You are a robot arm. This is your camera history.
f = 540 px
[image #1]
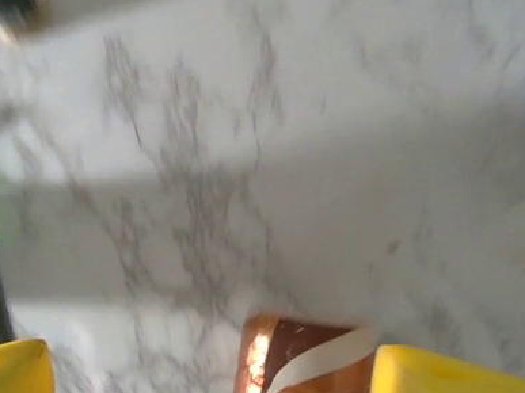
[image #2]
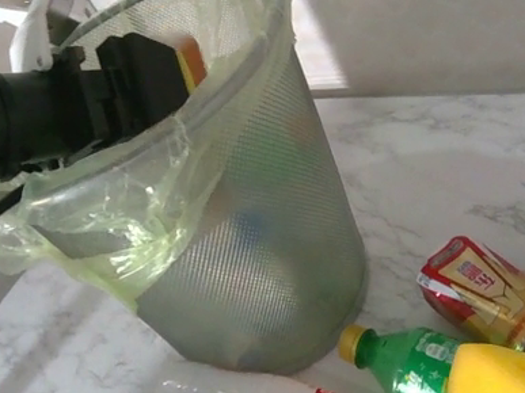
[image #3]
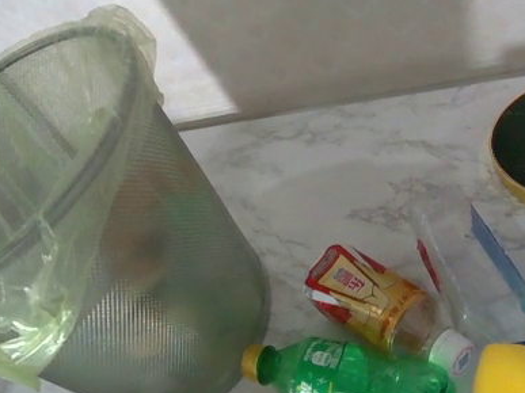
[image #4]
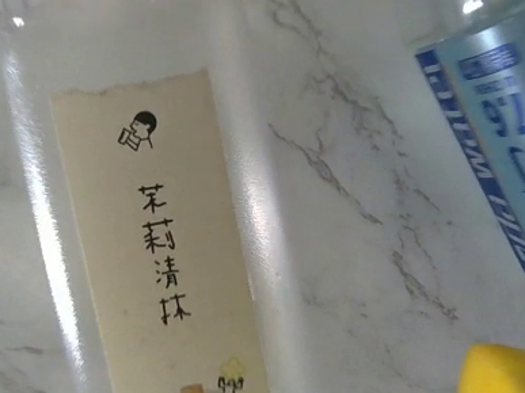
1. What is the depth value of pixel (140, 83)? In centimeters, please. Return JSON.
{"result_cm": 15.4}
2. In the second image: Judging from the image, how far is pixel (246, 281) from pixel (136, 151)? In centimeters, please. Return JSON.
{"result_cm": 13.6}
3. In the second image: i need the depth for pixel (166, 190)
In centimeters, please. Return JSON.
{"result_cm": 28.0}
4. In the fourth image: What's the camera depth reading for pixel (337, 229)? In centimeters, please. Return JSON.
{"result_cm": 17.0}
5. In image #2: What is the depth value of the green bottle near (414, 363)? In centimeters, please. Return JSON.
{"result_cm": 38.0}
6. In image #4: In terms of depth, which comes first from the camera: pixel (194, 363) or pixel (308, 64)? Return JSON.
{"result": "pixel (194, 363)"}
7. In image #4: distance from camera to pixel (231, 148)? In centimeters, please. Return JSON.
{"result_cm": 16.3}
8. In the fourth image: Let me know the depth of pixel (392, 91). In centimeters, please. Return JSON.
{"result_cm": 16.3}
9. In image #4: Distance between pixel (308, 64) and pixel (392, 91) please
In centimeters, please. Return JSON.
{"result_cm": 2.7}
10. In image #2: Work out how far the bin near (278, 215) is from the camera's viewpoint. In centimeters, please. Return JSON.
{"result_cm": 34.2}
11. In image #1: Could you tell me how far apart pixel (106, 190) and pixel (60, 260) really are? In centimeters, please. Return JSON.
{"result_cm": 4.9}
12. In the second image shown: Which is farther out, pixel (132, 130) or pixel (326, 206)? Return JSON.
{"result": "pixel (326, 206)"}
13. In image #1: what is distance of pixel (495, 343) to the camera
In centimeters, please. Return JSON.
{"result_cm": 27.7}
